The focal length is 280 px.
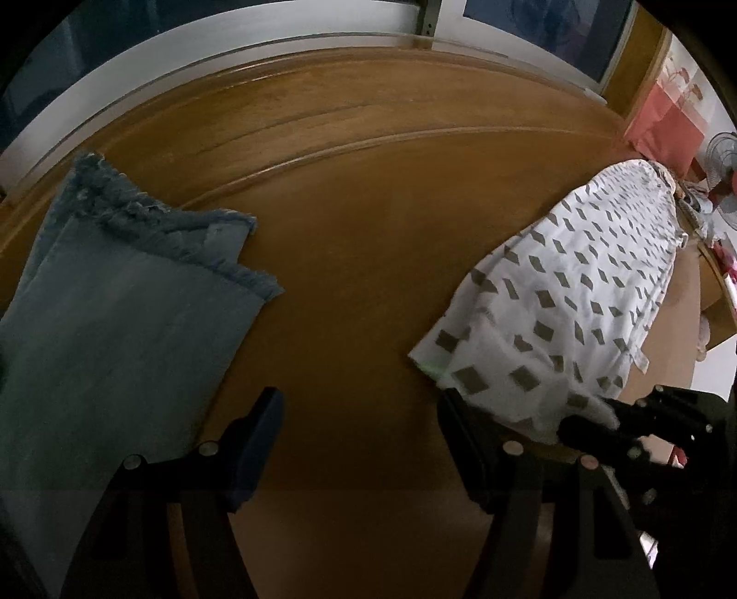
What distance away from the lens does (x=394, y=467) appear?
0.133 meters

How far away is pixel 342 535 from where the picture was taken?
114 millimetres

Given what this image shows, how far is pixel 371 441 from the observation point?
0.450 feet

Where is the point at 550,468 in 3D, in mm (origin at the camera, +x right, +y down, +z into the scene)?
(59, 50, 65)

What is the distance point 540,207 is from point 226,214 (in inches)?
10.52

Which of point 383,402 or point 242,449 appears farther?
point 383,402

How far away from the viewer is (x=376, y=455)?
0.134m

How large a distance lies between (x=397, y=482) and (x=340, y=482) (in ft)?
0.098

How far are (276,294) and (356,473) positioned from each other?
0.361ft

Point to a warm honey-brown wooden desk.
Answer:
(359, 239)

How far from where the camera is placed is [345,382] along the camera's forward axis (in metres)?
0.148

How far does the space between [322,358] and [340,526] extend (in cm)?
9.5

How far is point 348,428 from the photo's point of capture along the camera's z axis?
13.9 centimetres

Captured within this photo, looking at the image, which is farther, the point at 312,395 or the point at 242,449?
the point at 312,395

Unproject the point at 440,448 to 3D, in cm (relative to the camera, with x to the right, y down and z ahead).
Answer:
(4.2, 7.5, 13.8)

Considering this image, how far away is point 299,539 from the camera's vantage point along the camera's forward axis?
4.36 inches

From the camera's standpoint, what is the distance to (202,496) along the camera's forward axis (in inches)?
2.05
